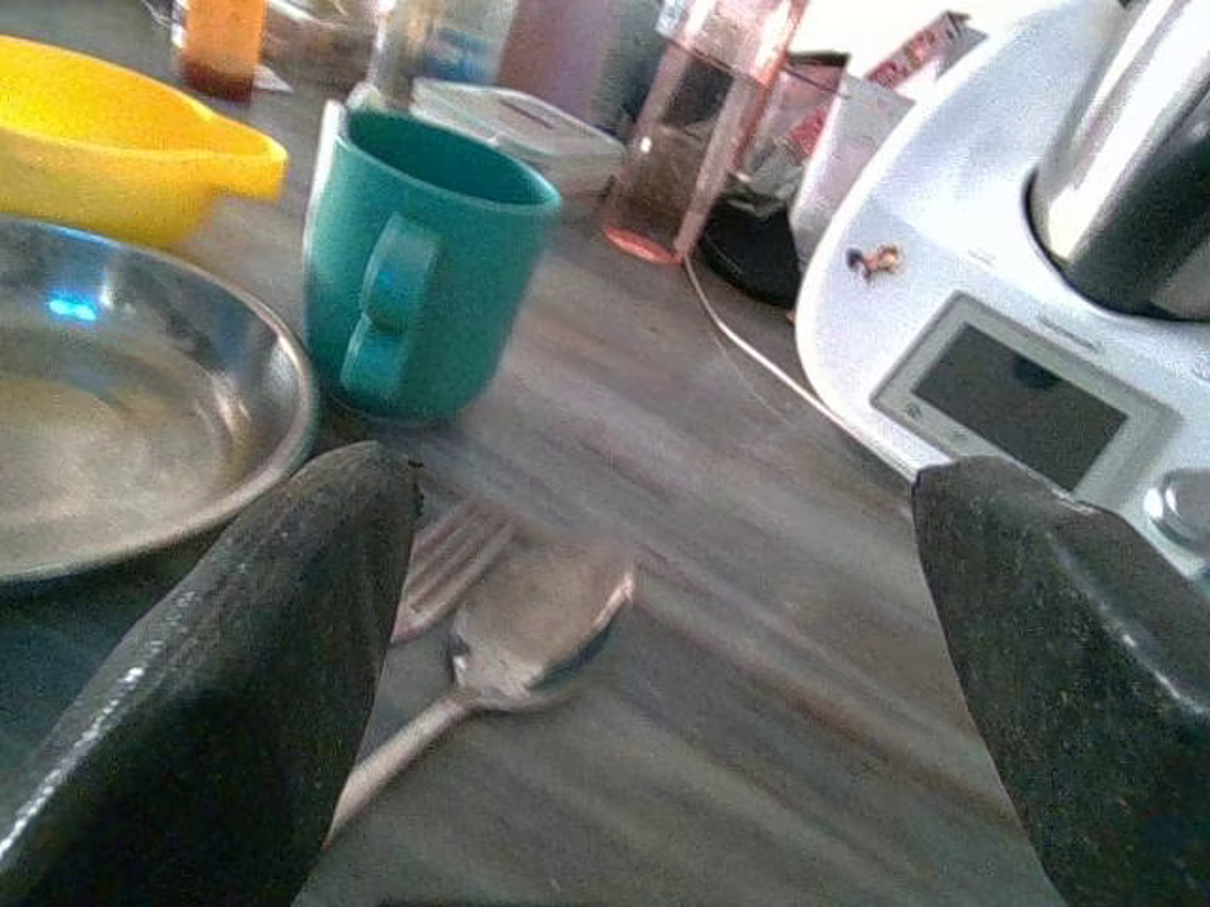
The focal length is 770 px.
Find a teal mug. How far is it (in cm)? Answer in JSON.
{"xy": [426, 222], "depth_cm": 23.2}
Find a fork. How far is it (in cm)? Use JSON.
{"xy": [456, 548], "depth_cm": 24.4}
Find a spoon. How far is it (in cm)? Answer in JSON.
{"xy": [535, 618], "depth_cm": 22.4}
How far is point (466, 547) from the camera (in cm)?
24.6
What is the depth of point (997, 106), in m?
0.470
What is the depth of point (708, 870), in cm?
19.0
